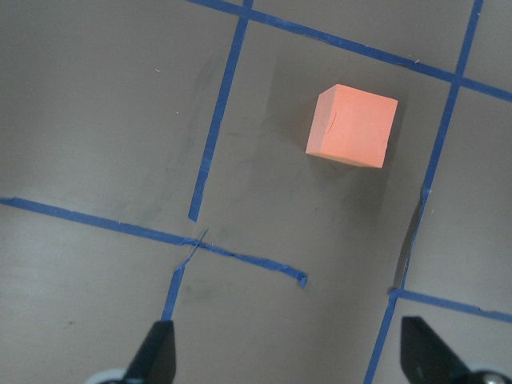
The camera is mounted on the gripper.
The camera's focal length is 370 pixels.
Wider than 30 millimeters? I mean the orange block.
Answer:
Yes
